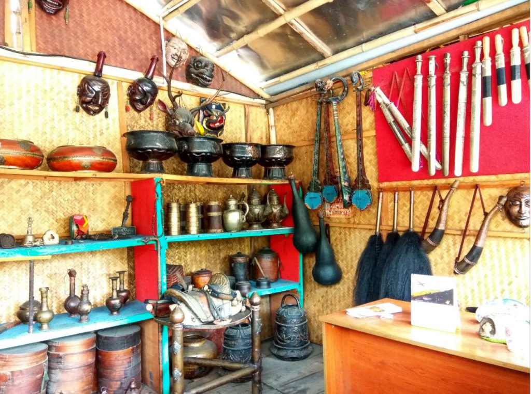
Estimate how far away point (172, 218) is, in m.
3.219
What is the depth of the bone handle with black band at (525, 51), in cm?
251.4
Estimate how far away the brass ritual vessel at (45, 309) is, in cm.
260.2
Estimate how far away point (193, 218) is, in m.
3.316
